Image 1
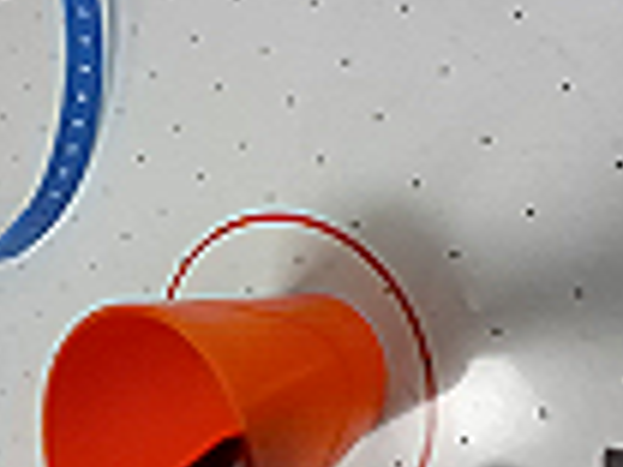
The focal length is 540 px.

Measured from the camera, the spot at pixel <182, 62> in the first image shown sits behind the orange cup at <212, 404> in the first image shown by 4.6 cm.
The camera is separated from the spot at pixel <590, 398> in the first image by 14.4 cm.
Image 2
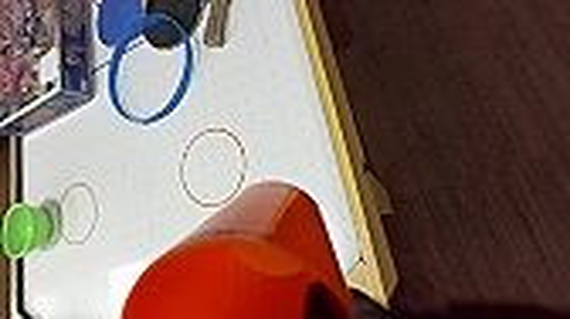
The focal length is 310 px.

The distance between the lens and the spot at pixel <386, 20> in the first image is 17.4 cm.
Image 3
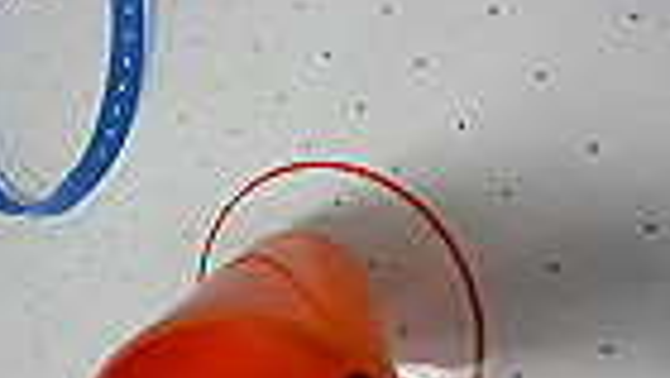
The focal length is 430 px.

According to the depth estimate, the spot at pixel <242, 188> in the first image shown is 21.0 cm from the camera.
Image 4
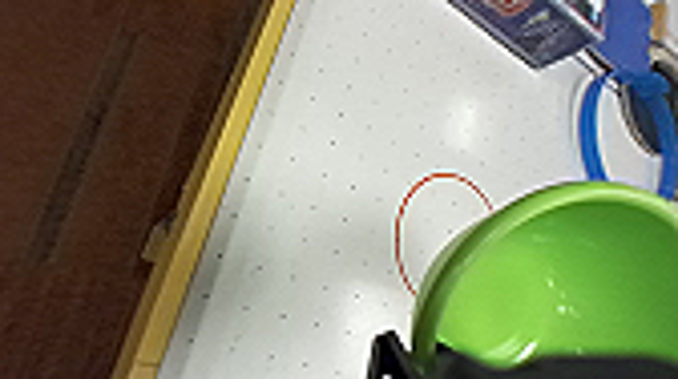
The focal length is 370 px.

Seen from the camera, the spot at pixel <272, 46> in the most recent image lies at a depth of 24.9 cm.
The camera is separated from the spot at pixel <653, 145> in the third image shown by 11.9 cm.
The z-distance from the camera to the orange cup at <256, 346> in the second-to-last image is 15.2 cm.
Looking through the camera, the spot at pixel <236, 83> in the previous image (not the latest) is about 18.7 cm away.
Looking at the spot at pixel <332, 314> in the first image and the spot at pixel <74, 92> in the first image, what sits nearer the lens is the spot at pixel <332, 314> in the first image.
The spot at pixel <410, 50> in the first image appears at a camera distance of 16.9 cm.
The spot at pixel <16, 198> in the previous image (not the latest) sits 26.9 cm from the camera.
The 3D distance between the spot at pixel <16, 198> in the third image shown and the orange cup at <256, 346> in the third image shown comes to 21.9 cm.
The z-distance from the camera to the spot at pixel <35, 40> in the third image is 26.3 cm.
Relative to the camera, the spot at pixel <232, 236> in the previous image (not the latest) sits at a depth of 18.8 cm.
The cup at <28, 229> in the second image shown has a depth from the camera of 65.7 cm.
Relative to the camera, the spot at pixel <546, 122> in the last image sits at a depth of 42.2 cm.
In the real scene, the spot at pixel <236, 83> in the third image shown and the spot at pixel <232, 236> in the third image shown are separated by 6.7 cm, point to point.
